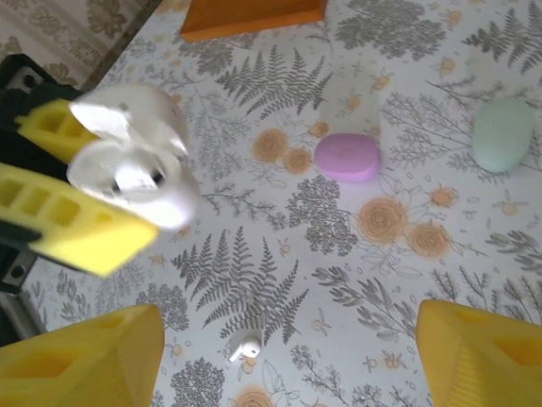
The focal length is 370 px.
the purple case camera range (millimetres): 327
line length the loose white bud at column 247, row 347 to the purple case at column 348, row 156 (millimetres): 188
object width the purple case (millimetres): 60
